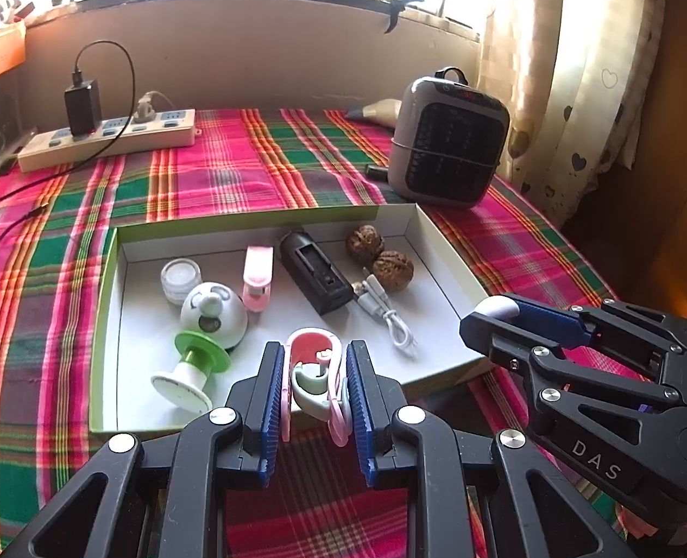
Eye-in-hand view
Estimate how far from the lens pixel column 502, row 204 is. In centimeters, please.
40.8 cm.
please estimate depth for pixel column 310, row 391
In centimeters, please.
10.9 cm.
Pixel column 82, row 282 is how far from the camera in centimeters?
19.2 cm.
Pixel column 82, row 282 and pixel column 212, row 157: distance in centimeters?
21.2 cm.
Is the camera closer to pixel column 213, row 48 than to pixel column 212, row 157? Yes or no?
No.
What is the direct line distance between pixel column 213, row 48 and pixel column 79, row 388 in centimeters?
53.7 cm.
